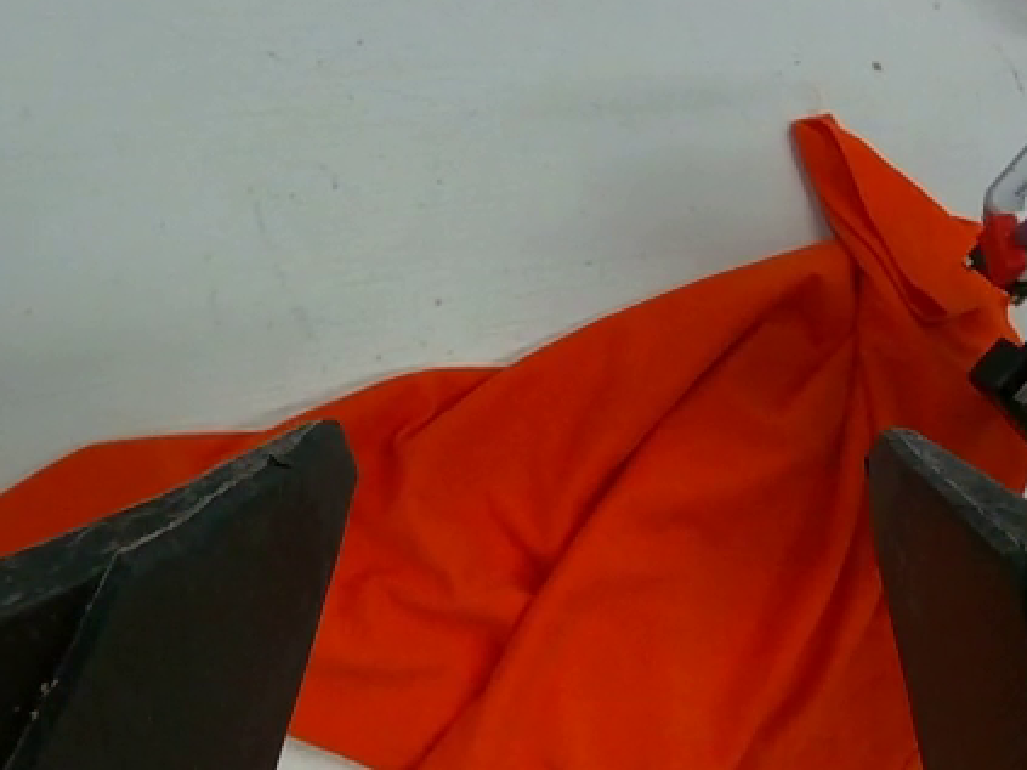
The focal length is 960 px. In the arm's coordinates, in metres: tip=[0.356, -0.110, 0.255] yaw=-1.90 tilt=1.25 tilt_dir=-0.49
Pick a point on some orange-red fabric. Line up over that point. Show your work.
Orange-red fabric: at (610, 637)
Spot straight below the gripper: (351, 571)
Error right in the image: about 0.099 m
Error up in the image: about -0.020 m
Image right, in the arm's axes = (cos(yaw), sin(yaw)) = (cos(-1.90), sin(-1.90)) = (-0.323, -0.946)
Image up, in the arm's axes = (-sin(yaw), cos(yaw)) = (0.946, -0.323)
Move = error right * image right + error up * image up = 0.099 * (-0.323, -0.946) + (-0.020) * (0.946, -0.323) = (-0.051, -0.087) m
Target = tip + move = (0.356, -0.110) + (-0.051, -0.087) = (0.305, -0.197) m
Distance to move = sqrt((-0.051)^2 + (-0.087)^2) = 0.101 m
Lined up already (within 0.02 m)? 0.101 >= 0.02, so no
